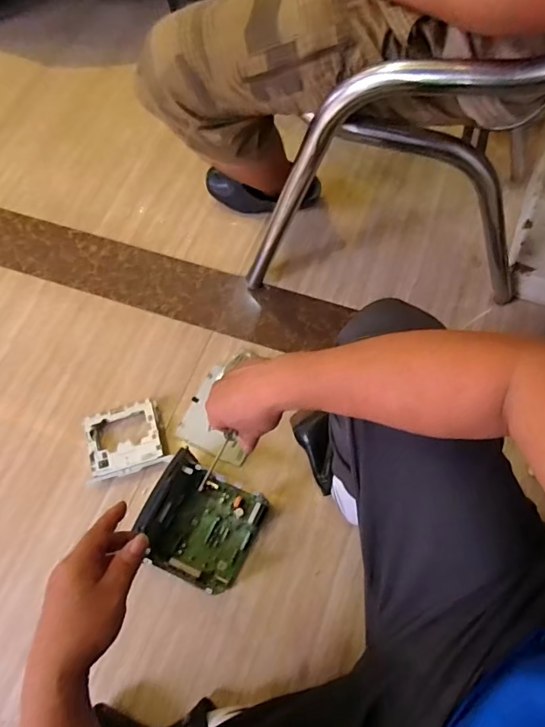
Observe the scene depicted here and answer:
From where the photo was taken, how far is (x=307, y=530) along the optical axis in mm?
832

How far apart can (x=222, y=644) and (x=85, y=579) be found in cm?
51.0

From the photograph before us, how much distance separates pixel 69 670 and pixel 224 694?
516 mm

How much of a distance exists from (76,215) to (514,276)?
1.075m

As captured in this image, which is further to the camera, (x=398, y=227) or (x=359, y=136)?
(x=398, y=227)

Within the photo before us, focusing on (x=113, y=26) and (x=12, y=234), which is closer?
(x=12, y=234)

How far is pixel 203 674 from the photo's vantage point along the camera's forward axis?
76.5 cm

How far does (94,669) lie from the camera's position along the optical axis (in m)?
0.781

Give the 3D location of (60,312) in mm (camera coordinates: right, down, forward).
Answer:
(-472, -106, 1135)

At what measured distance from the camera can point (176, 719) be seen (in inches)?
28.84

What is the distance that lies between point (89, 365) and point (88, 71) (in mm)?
957

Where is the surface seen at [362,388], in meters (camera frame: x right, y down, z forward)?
(0.081, 0.024, 0.405)

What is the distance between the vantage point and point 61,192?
4.424 ft

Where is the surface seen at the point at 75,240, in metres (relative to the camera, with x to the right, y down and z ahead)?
(-0.474, -0.292, 1.245)

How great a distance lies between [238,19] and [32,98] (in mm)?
1130

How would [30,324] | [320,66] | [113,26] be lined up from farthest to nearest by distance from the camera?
[113,26], [30,324], [320,66]

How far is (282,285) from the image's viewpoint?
110.3 centimetres

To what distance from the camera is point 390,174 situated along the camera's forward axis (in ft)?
3.963

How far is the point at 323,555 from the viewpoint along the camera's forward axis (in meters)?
0.808

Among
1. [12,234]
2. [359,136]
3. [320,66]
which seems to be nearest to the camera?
[320,66]

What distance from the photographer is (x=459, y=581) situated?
0.439 meters

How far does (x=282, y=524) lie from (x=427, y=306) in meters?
0.582

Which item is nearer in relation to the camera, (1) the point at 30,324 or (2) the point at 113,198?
(1) the point at 30,324
